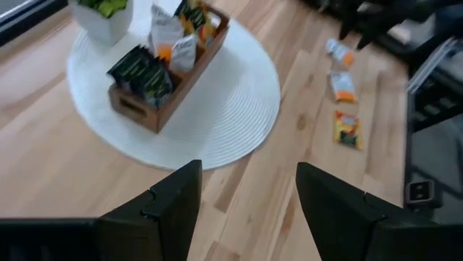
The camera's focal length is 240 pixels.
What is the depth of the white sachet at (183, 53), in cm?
36.0
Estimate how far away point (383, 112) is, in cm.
57.1
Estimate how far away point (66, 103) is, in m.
0.339
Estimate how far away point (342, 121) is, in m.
0.504
